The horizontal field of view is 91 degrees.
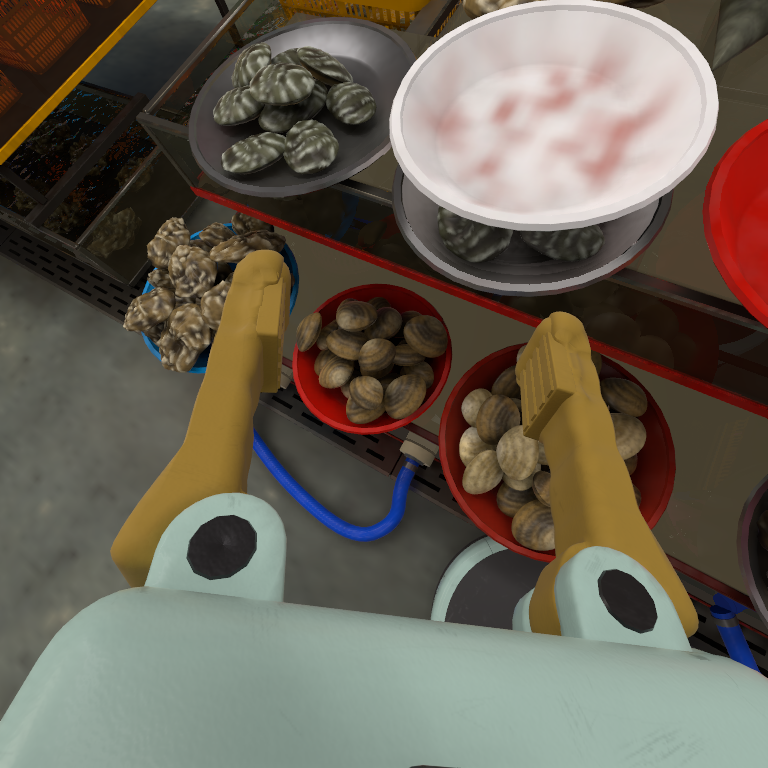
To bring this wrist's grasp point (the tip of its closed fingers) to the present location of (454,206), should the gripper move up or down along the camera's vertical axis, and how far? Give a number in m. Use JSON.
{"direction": "up", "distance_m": 0.139}

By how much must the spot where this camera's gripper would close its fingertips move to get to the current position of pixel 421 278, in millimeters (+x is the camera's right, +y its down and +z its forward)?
(54, -156, 506)

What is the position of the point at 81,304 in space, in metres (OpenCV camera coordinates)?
(-1.184, -0.311, 1.474)

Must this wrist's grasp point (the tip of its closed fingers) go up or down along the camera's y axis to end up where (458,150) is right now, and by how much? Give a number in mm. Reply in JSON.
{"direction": "up", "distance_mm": 232}

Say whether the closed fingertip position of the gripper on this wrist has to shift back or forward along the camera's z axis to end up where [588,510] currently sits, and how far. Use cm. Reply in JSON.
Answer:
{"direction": "back", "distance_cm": 5.5}

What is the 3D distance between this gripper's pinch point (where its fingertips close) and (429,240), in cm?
35.7

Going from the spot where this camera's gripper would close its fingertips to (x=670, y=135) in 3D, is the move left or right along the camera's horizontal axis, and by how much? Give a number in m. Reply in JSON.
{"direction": "right", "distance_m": 0.259}

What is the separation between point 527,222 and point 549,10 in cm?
28.5

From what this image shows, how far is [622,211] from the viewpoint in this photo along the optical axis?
317 mm

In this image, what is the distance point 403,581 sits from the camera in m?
0.989

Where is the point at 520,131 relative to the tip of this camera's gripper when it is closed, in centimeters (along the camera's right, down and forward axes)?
(13.7, -25.0, 27.3)

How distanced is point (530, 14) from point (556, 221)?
0.283 m

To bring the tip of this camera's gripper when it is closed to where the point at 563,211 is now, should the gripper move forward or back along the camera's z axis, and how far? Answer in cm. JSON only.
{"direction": "forward", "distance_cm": 21.6}

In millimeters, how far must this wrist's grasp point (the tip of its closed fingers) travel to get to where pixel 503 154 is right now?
366

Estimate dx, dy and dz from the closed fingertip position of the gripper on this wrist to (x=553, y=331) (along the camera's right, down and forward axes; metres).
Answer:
(0.045, 0.006, -0.011)

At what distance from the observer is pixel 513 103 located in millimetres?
420

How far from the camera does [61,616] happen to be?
1101 mm

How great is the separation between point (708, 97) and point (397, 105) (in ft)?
0.936

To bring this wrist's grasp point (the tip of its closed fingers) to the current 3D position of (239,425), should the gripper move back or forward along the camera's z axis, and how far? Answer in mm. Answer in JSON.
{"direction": "back", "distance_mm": 59}

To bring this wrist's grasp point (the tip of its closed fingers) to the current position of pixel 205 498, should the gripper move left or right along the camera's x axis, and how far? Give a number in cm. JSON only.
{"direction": "left", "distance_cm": 3.8}
